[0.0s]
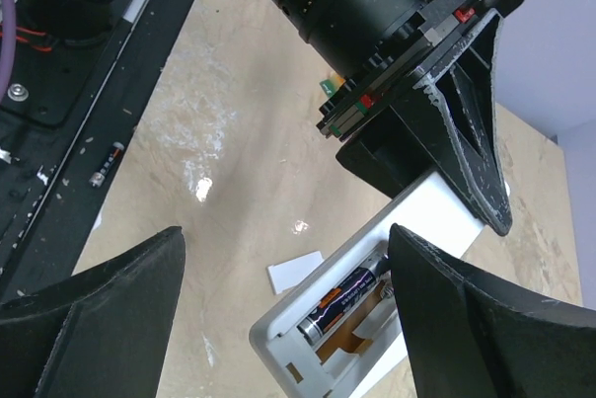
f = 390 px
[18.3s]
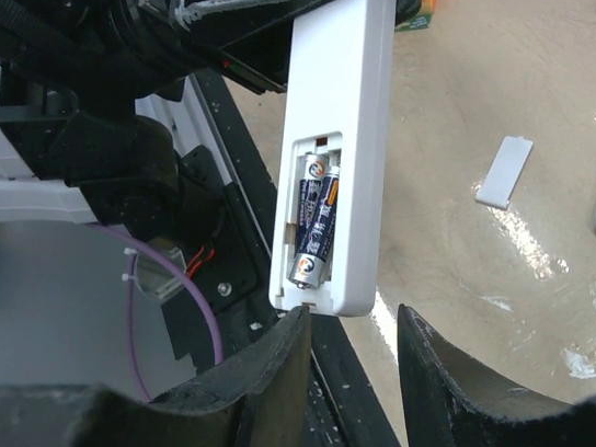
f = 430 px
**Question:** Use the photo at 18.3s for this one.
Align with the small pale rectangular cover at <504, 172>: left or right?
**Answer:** Right.

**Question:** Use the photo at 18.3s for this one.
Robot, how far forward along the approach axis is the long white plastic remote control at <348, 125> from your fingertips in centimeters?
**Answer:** Approx. 4.5 cm.

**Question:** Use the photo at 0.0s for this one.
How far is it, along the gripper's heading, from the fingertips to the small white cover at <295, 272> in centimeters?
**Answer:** Approx. 9.4 cm.

